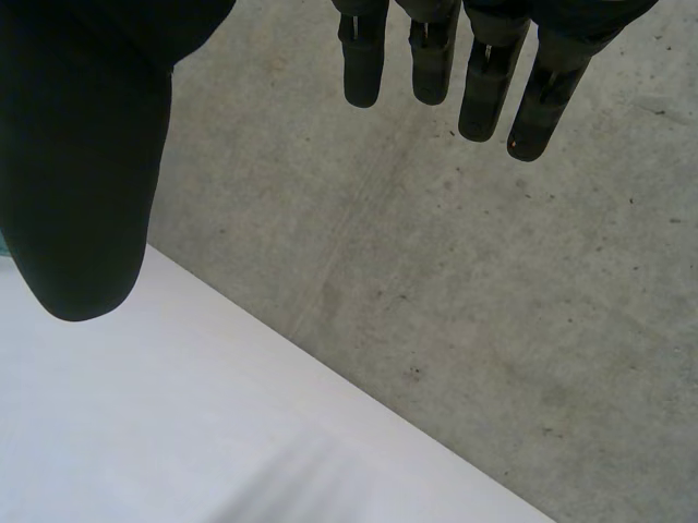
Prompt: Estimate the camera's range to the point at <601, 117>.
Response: Maybe 59 centimeters.

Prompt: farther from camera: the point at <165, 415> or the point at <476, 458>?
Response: The point at <476, 458>, it's more distant.

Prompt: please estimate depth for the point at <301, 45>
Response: Approximately 74 centimeters.

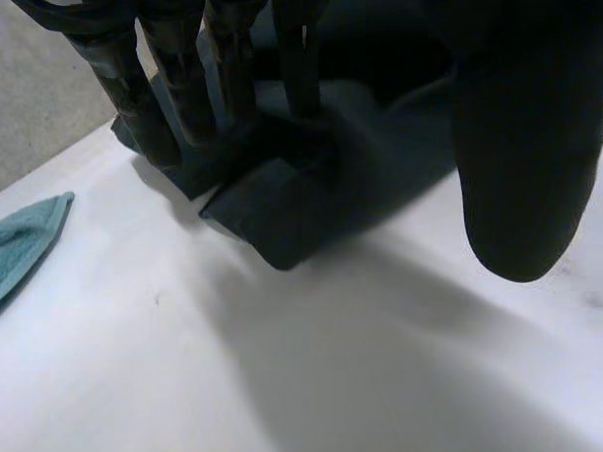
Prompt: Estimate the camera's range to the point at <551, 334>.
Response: Maybe 12 centimeters.

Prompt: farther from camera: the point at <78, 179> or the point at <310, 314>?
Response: The point at <78, 179>, it's more distant.

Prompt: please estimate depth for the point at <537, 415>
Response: Approximately 11 centimeters.

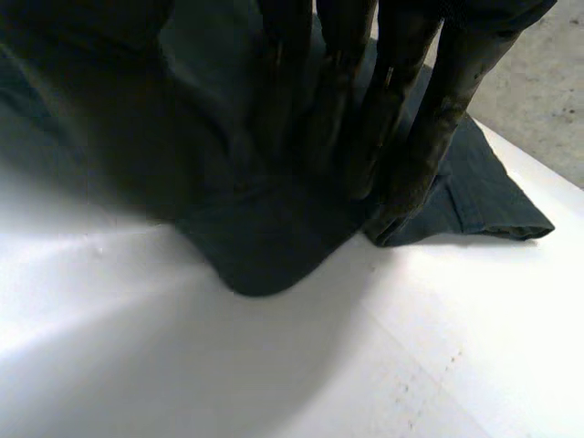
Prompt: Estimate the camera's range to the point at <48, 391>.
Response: Maybe 9 centimeters.

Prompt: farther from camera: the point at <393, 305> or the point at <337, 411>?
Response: The point at <393, 305>, it's more distant.

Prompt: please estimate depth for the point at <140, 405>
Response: Approximately 10 centimeters.

